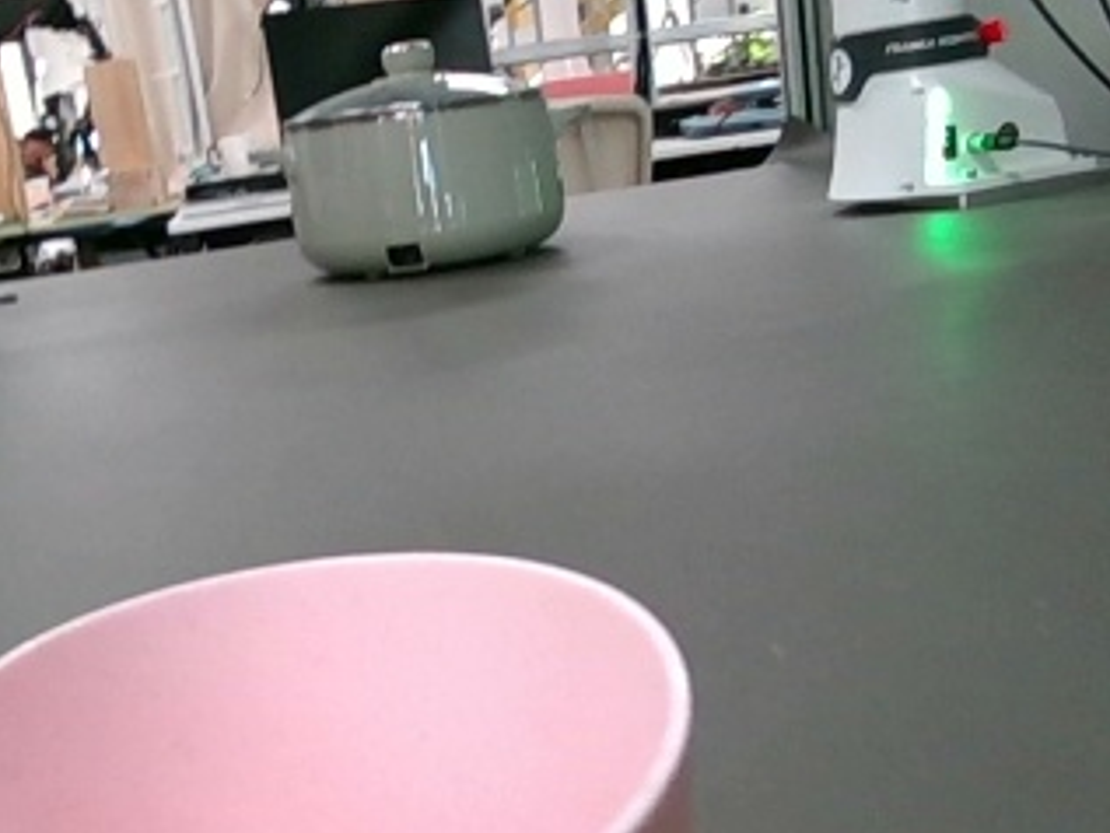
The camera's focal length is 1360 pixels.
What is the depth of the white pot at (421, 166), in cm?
119.1
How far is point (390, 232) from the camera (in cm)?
115.0
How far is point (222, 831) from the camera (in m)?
0.147
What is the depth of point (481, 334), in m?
0.815
